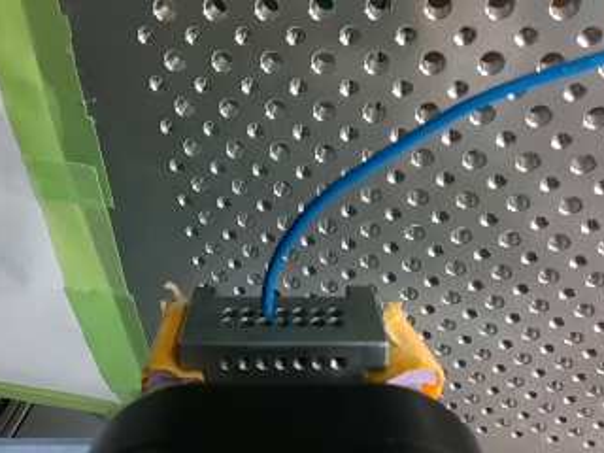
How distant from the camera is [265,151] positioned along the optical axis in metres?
0.251

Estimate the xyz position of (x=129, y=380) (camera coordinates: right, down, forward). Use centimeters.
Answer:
(-12.2, 10.9, 39.3)

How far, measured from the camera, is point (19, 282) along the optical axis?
1.134ft

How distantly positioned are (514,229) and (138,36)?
0.582ft

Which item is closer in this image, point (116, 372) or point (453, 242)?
point (453, 242)

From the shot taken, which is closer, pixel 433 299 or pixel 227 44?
pixel 227 44

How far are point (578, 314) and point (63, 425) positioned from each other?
0.922 m

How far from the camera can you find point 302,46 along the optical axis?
0.715 feet

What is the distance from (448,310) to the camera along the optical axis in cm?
29.2

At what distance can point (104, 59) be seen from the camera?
0.236m

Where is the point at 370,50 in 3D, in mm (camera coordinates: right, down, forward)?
(25, -65, 214)

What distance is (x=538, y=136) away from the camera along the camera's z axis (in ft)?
0.738

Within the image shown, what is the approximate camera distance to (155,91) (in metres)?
0.241

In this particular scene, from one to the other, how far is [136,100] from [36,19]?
1.95 inches

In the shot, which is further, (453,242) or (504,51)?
(453,242)

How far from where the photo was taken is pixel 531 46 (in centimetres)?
20.4

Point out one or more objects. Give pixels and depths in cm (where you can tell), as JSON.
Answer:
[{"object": "perforated table", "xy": [531, 284], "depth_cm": 27.1}, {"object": "blue cable", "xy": [401, 146]}]

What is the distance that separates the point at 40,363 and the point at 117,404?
0.065 metres
